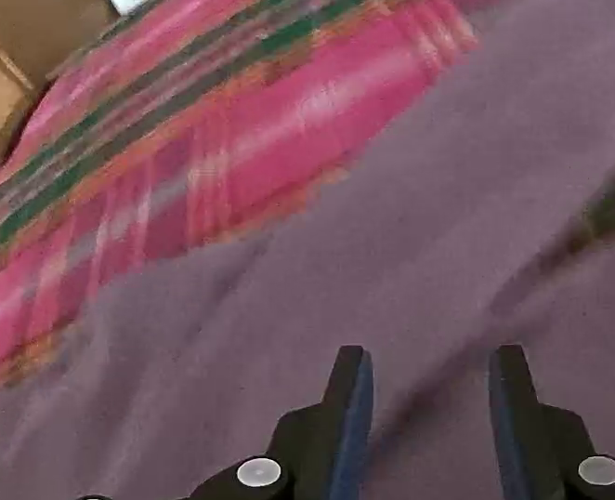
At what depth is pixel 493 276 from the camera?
0.156 metres

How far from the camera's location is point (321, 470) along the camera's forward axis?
3.29 inches

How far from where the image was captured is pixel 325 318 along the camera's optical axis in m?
0.171

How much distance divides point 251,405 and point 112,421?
0.204 ft

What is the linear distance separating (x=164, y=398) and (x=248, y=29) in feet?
1.001

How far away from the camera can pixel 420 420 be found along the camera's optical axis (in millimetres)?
148

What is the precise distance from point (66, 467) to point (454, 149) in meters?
0.187

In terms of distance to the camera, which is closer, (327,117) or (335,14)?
(327,117)

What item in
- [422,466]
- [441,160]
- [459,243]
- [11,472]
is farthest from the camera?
[11,472]

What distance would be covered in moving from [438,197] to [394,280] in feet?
0.105

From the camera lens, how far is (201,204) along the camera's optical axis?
11.52 inches

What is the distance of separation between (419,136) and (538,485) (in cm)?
14.8

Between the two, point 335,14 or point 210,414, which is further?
point 335,14

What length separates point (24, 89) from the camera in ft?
3.787

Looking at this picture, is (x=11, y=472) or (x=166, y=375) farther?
(x=11, y=472)

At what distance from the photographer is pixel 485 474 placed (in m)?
0.133

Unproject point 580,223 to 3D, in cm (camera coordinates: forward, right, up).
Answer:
(16.2, 8.3, 0.8)

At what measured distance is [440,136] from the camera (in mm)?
195

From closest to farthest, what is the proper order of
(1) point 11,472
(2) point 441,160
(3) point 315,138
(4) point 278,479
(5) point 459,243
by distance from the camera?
(4) point 278,479 → (5) point 459,243 → (2) point 441,160 → (1) point 11,472 → (3) point 315,138

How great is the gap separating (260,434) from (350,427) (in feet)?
0.228

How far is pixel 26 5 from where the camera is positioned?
1171 millimetres

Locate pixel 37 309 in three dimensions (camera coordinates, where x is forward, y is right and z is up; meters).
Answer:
(0.338, -0.175, -0.039)

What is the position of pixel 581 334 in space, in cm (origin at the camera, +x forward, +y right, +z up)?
(14.0, 7.2, -2.4)
